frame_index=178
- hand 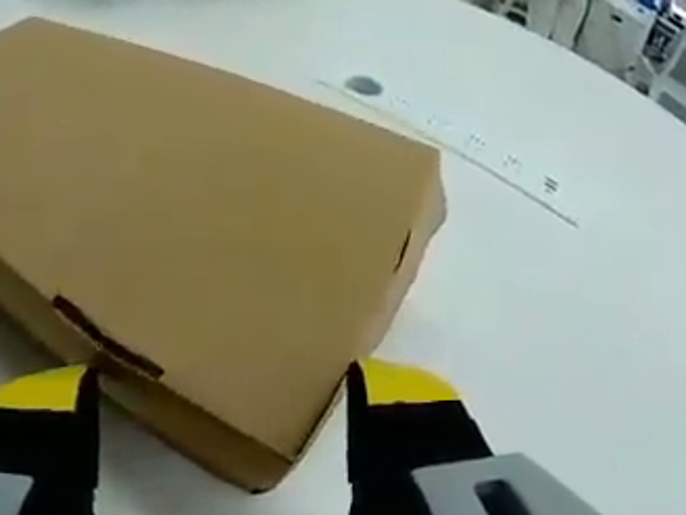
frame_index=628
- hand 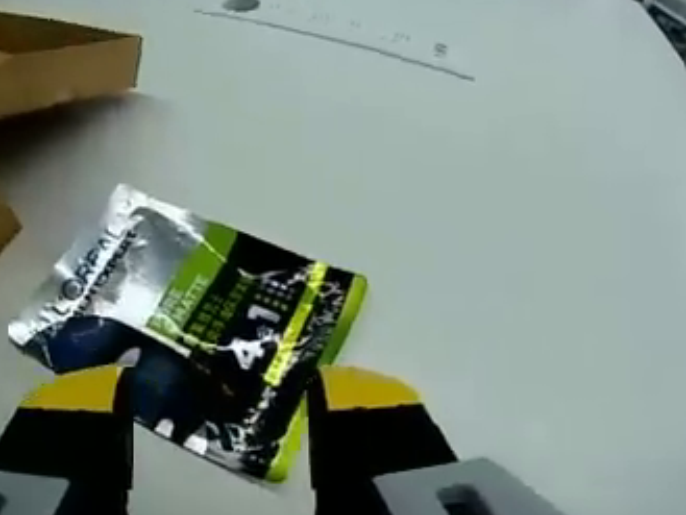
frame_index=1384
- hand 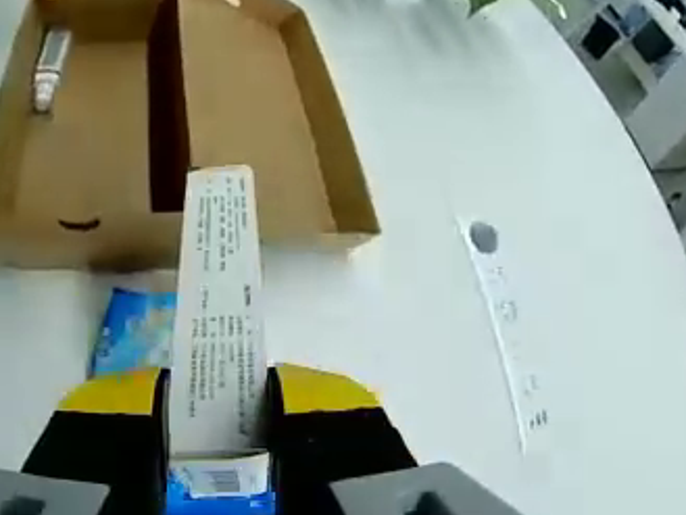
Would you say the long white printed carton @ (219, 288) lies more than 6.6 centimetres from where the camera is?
Yes
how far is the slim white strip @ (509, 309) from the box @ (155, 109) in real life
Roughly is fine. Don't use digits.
Forty-two centimetres
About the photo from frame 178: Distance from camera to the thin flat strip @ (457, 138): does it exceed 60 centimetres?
No
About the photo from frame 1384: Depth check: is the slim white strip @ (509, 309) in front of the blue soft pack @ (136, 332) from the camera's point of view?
No
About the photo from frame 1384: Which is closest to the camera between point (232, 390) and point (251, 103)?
Point (232, 390)
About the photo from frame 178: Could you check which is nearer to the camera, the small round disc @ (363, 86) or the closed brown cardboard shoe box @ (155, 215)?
The closed brown cardboard shoe box
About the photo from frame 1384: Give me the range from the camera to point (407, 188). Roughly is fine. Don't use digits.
Forty-seven centimetres
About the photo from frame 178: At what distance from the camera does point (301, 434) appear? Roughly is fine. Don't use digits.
Ten centimetres
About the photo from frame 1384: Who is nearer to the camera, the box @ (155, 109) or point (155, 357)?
Point (155, 357)
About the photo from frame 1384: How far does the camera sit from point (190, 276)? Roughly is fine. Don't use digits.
Thirteen centimetres
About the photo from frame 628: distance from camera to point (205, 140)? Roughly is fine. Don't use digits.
Twenty-eight centimetres
